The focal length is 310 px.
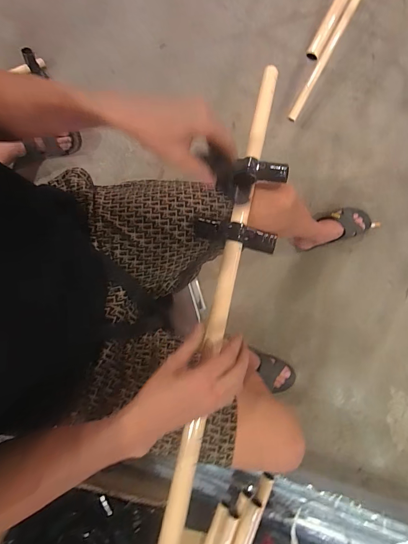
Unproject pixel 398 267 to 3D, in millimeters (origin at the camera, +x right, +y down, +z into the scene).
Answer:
(628, -18, 951)

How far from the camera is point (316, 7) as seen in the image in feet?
3.252

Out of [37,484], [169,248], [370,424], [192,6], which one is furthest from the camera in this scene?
[192,6]

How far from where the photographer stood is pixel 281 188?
520 millimetres

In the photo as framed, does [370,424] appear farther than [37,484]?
Yes

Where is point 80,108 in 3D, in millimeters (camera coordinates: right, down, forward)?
(-132, -180, 337)

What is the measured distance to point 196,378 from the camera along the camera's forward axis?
37.5 centimetres

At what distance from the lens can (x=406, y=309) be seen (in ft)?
3.115

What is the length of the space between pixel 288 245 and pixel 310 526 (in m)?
0.700

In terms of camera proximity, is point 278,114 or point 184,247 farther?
point 278,114

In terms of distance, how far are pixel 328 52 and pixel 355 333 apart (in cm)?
92.4

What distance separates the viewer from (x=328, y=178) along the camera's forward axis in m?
0.992

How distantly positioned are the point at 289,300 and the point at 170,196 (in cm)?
58.0

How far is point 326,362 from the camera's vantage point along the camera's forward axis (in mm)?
945

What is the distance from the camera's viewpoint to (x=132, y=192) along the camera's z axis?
536mm

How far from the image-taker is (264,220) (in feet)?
1.769

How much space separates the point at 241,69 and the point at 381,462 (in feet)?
4.393

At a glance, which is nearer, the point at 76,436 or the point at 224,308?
the point at 76,436

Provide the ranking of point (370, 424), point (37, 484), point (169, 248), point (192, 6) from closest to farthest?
point (37, 484)
point (169, 248)
point (370, 424)
point (192, 6)

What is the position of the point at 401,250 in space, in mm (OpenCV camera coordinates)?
(645, -72, 953)

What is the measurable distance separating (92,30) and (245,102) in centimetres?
71.3

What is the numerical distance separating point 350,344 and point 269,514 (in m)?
0.472

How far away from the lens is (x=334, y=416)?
0.931m
